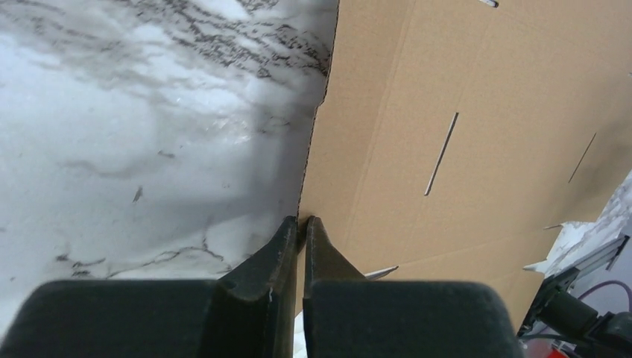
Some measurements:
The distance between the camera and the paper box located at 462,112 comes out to 206 mm.
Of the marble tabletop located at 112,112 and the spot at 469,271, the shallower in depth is the marble tabletop located at 112,112.
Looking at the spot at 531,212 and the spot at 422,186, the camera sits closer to the spot at 422,186.
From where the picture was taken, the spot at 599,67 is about 279 mm away.
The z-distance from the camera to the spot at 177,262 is 148 mm.
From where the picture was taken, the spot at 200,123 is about 127 mm away.
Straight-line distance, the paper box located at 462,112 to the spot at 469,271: 185 mm.
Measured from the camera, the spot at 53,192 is 111 mm away.
